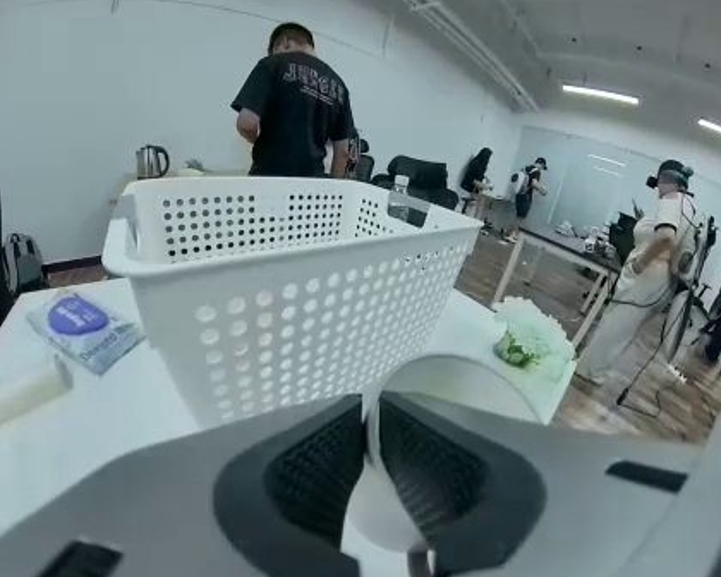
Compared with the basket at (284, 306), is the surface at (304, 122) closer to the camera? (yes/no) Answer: No
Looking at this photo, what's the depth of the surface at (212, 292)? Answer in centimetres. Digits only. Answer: 11.5
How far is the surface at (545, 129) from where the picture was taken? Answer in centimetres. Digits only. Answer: 411.3
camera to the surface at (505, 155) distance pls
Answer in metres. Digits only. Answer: 4.800
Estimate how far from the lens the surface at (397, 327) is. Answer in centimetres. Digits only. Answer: 27.0
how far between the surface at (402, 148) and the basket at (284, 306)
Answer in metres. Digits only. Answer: 3.574
